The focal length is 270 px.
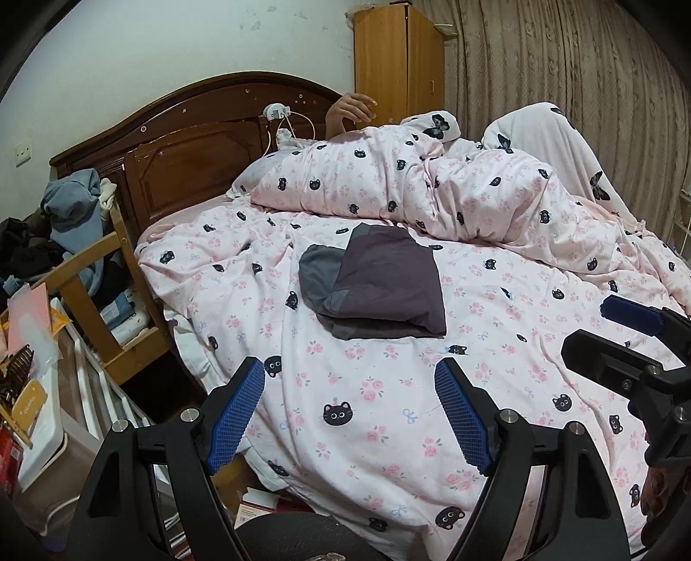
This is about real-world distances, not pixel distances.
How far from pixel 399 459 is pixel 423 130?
101.5cm

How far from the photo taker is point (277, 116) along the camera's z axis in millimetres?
1118

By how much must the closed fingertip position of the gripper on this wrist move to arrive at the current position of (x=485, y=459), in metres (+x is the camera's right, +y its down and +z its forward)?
(0.042, 0.016, -0.071)

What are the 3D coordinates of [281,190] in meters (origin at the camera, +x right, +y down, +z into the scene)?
(-0.183, -0.280, 0.685)

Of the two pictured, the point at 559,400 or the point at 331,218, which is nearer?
the point at 559,400

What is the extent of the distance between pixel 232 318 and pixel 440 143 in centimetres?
87.6

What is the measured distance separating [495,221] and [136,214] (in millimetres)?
1236

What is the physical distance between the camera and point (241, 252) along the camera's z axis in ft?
1.784

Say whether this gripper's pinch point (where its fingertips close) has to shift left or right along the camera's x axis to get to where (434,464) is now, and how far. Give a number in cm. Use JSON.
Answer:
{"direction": "right", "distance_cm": 8.8}

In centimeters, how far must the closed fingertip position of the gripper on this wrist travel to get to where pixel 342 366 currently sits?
18.5

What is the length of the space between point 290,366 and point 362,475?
0.502 feet

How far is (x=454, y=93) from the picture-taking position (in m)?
1.586

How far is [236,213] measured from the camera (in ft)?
2.158

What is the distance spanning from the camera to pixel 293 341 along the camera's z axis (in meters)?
0.336

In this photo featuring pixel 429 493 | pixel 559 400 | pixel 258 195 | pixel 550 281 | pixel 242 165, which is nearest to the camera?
pixel 429 493

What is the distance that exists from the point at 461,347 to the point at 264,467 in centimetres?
31.9

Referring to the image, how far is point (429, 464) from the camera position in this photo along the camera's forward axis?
216 millimetres

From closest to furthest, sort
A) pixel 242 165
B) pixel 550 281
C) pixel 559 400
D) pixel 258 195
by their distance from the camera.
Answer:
1. pixel 559 400
2. pixel 550 281
3. pixel 258 195
4. pixel 242 165

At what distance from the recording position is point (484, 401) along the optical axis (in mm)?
79

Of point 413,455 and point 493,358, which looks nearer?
point 413,455

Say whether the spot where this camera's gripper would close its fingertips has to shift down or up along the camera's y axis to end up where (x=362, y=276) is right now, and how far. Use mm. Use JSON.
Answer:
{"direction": "up", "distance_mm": 56}

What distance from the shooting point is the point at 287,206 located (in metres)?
0.717

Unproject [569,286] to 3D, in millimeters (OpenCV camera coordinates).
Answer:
(469, -10, 413)

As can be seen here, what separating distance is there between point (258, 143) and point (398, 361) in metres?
1.274

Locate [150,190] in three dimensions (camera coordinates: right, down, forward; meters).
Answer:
(-0.808, -0.415, 0.810)

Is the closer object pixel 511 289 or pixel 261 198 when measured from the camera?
pixel 511 289

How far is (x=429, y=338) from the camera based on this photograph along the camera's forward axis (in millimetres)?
351
